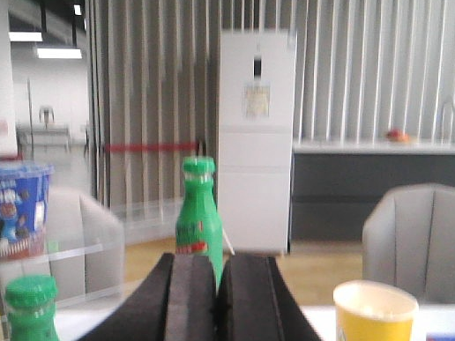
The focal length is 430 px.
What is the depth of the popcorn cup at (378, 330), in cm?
59.6
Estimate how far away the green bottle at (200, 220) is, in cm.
57.7
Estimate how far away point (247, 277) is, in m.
0.101
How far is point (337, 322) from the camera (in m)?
0.660
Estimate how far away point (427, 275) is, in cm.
176.6
